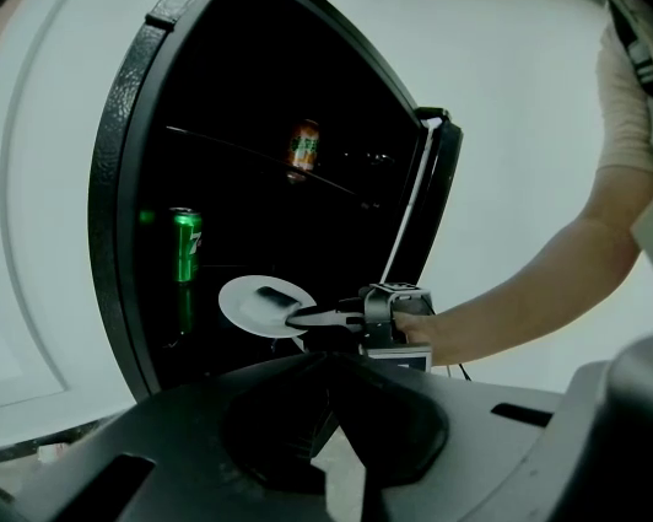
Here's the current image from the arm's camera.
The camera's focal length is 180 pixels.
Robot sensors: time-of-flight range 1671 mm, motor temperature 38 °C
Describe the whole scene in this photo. An open black cabinet or small fridge with a dark interior holds a green can lower down and an orange can on a higher shelf. A round white plate is in front of the opening beside a gripper-like device, and a person's bare forearm reaches in from the right. The surrounding walls are pale, and dark and grey equipment fills the bottom of the view.
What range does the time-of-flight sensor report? 1671 mm
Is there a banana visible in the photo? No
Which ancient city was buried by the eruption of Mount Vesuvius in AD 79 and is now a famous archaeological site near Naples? The city was Pompeii.
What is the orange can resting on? The upper shelf
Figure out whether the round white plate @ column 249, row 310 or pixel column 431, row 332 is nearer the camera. pixel column 431, row 332
